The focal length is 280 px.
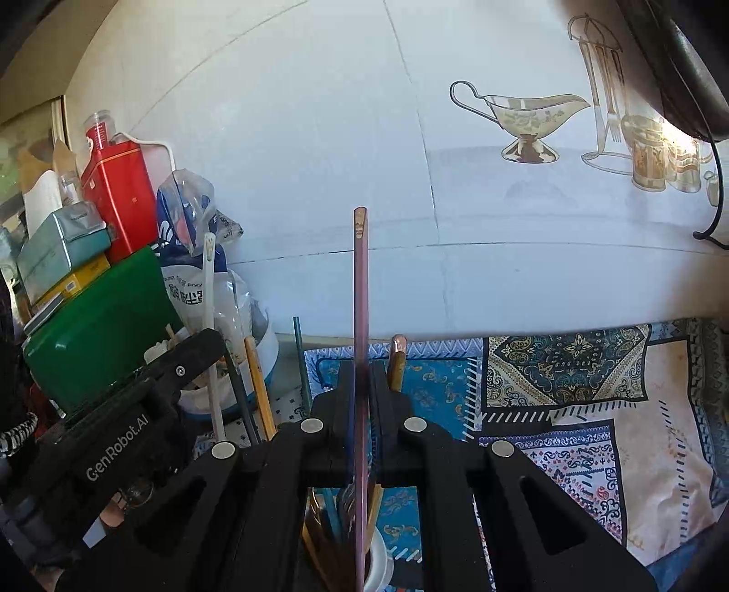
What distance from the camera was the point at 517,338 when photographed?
280mm

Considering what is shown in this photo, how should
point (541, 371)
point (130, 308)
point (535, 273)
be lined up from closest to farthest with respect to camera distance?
point (535, 273) → point (541, 371) → point (130, 308)

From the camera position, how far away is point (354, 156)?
0.819 feet

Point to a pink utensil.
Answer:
(360, 283)

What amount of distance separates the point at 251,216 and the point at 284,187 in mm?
67

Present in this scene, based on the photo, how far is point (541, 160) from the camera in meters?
0.189

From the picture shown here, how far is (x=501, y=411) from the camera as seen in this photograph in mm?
274

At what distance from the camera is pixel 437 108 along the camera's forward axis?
198mm

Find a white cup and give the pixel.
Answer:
(381, 565)

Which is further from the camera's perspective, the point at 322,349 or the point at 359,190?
the point at 322,349

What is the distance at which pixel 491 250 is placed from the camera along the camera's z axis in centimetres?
25.6

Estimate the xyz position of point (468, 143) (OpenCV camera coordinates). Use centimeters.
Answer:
(10.0, -14.0, 20.7)

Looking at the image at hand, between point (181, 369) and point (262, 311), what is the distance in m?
0.254

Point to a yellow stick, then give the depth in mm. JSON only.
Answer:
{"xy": [260, 387], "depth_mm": 140}

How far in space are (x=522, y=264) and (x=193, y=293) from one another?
34.9cm

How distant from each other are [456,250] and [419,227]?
0.045 metres

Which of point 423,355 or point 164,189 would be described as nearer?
point 164,189

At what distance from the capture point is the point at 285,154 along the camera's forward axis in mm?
268

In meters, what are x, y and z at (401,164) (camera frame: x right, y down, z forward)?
(0.043, -0.129, 0.240)

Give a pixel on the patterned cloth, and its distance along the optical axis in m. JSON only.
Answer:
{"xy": [570, 387], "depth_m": 0.263}

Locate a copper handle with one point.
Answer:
(397,360)

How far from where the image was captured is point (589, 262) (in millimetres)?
216
